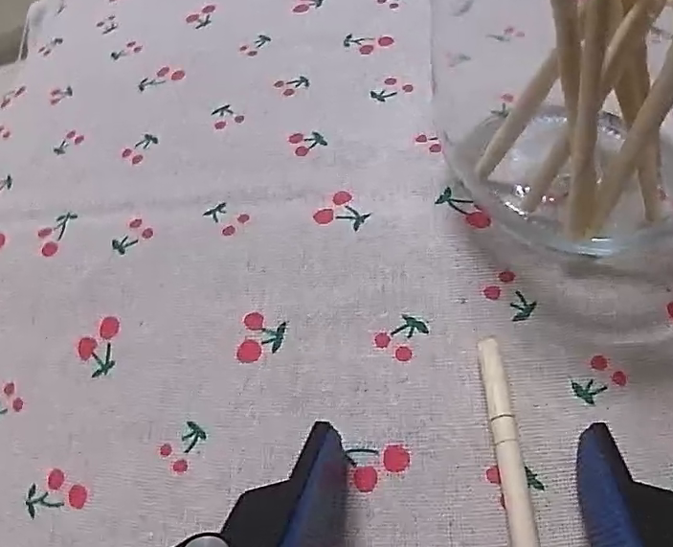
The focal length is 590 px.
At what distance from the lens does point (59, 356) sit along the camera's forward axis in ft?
0.503

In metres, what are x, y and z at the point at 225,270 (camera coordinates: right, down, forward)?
(-0.031, -0.001, 0.162)

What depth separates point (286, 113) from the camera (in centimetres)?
19.3

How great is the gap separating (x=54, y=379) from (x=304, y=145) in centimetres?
10.3

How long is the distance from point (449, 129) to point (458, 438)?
0.284ft

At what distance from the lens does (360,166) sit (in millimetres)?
176

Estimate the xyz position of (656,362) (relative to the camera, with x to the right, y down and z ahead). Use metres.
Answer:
(0.077, 0.022, 0.128)

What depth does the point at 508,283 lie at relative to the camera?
147 millimetres

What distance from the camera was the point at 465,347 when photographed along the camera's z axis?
14.0 centimetres

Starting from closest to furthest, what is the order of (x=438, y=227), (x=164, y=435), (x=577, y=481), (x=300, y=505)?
(x=300, y=505) < (x=577, y=481) < (x=164, y=435) < (x=438, y=227)

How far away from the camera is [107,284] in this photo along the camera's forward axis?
16.4 centimetres

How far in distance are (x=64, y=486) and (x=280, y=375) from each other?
6.4cm

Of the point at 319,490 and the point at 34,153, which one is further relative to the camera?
the point at 34,153

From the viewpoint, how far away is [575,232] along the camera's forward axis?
0.460 ft

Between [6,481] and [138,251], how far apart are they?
0.076 meters

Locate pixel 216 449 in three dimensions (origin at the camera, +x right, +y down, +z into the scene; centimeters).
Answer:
(-2.9, 4.1, 13.4)

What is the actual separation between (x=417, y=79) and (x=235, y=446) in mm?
134

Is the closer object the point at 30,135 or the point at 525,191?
the point at 525,191

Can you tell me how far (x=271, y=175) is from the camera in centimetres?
17.9

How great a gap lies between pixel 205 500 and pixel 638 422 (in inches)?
4.02

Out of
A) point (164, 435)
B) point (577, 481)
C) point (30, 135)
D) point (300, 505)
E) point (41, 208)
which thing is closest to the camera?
point (300, 505)

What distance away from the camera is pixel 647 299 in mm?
138
